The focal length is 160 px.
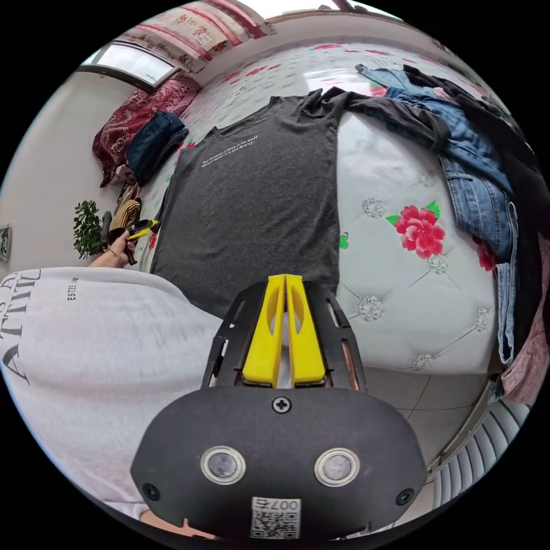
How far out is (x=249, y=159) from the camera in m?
0.304

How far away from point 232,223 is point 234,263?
83 millimetres

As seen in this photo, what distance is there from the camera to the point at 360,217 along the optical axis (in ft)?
0.668

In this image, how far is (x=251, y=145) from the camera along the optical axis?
1.017 feet

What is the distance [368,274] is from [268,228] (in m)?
0.170

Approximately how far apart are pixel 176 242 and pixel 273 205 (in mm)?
309

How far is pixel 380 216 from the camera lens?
19.1 cm

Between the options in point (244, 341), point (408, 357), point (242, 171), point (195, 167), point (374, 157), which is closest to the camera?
point (244, 341)

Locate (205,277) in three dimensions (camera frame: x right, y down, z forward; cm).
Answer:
(-14.7, -1.0, 31.9)

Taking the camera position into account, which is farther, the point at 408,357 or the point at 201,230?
the point at 201,230

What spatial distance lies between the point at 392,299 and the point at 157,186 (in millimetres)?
982

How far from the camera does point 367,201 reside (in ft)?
0.656

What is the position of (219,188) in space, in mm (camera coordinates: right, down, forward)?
(-135, -223, 335)

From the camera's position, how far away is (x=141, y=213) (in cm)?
64.1

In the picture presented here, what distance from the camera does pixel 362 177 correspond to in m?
0.203

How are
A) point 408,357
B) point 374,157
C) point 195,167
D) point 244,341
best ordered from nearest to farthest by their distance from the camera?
point 244,341
point 408,357
point 374,157
point 195,167

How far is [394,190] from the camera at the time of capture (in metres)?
0.181

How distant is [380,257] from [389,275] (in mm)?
27

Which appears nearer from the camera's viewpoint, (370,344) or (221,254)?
(370,344)

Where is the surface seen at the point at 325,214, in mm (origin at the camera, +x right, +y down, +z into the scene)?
(74, -100, 221)

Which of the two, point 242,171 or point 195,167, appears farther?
point 195,167

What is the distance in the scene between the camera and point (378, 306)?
18.2 centimetres

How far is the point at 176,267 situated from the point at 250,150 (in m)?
0.350
